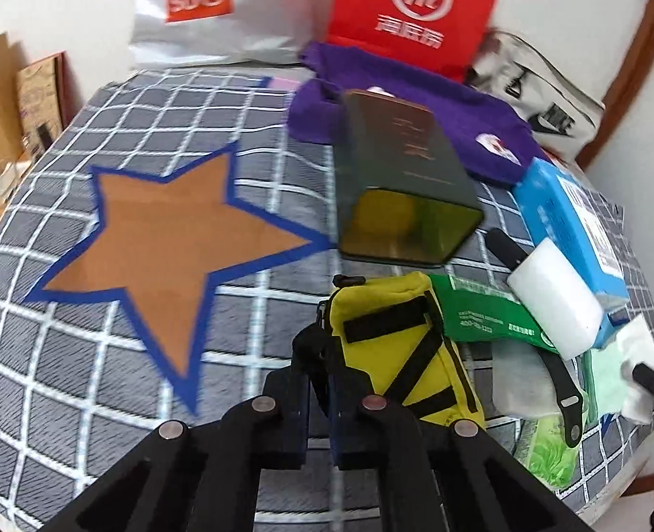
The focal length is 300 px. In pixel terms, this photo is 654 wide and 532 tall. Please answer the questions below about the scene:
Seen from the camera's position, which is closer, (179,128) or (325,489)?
(325,489)

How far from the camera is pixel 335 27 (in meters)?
0.322

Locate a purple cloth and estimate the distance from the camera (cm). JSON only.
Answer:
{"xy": [465, 117], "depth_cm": 36.1}

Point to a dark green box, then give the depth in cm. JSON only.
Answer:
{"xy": [397, 185], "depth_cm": 14.1}

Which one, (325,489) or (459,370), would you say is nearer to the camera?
(325,489)

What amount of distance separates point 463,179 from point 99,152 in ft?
0.931

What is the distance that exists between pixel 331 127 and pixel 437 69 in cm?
28.0

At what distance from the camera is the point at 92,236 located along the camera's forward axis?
0.150 meters

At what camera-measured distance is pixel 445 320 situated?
15.5cm

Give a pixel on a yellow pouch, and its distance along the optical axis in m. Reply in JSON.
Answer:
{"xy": [397, 345], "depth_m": 0.144}

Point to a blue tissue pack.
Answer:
(571, 224)

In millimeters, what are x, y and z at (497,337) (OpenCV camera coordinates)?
(105, 43, 158)

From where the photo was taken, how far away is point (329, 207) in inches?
8.09

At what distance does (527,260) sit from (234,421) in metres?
0.196

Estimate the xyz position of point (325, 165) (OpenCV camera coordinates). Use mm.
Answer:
(-1, -81, 232)

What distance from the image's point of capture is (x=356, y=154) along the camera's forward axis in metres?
0.156

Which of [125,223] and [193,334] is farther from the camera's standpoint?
[125,223]

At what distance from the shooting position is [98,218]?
0.516 feet

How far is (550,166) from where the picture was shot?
0.774ft

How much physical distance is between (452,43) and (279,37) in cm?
25.2

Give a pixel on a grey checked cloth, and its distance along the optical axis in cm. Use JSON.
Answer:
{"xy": [78, 368], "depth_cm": 10.8}

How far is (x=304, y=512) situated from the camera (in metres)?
0.103

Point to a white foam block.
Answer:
[557,296]
